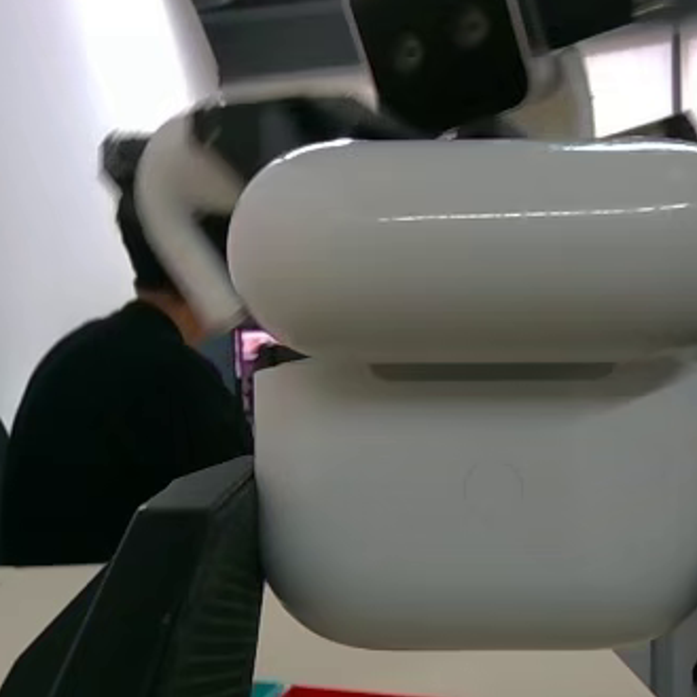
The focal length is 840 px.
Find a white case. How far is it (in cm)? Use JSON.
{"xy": [490, 399], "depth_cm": 8.6}
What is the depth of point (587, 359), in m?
0.081
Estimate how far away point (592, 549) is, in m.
0.084
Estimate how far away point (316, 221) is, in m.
0.076
